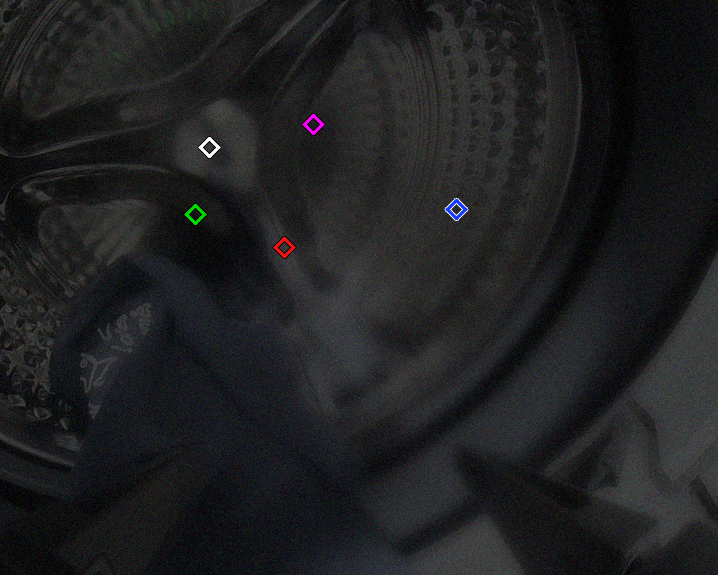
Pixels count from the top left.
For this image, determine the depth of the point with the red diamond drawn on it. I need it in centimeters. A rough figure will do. 29 cm.
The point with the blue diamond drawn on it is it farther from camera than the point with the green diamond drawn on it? Yep.
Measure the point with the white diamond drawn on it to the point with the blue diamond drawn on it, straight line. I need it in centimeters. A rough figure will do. 27 cm.
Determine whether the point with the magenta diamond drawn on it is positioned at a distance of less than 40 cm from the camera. Yep.
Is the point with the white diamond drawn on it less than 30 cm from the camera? Yep.
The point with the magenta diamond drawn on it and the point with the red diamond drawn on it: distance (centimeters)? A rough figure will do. 14 cm.
